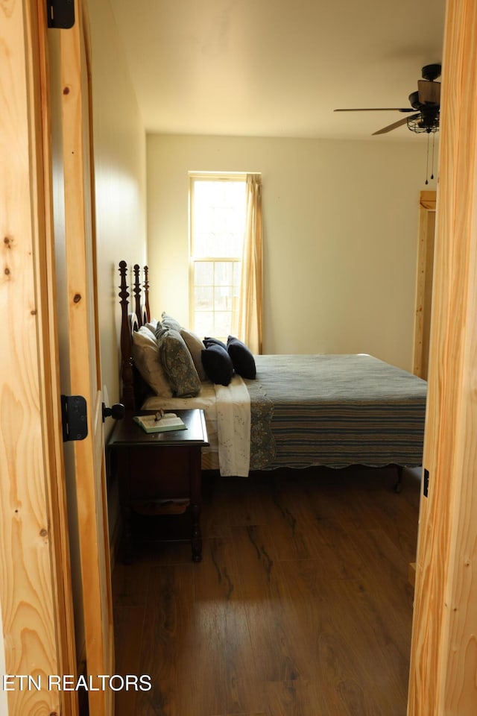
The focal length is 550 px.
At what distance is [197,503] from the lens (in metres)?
2.83

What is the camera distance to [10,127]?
3.43 feet

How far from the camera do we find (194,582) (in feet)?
8.64

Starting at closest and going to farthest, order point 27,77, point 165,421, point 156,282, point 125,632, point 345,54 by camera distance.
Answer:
point 27,77
point 125,632
point 165,421
point 345,54
point 156,282

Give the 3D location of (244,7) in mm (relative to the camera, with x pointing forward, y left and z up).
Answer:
(3123, -31, 1970)

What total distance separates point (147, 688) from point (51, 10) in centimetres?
207

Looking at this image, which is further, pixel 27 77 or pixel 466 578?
pixel 466 578

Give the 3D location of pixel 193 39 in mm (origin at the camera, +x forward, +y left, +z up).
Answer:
(3541, 288, 2034)

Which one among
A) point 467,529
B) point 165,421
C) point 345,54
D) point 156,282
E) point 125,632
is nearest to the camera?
point 467,529

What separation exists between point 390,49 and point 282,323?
130 inches

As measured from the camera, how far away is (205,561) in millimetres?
2820

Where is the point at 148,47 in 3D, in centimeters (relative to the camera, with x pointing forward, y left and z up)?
(371, 60, 207)

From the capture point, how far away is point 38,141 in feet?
3.58

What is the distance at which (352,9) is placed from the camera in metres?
3.15

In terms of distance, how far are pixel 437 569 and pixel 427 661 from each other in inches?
9.6

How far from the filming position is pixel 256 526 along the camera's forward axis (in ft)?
10.5

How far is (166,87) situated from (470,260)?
4041 millimetres

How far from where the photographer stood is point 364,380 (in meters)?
4.19

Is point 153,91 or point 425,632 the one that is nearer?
point 425,632

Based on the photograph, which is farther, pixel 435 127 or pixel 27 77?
pixel 435 127

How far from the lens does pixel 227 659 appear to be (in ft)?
6.95

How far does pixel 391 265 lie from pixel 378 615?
494 centimetres

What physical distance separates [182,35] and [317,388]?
2448 millimetres
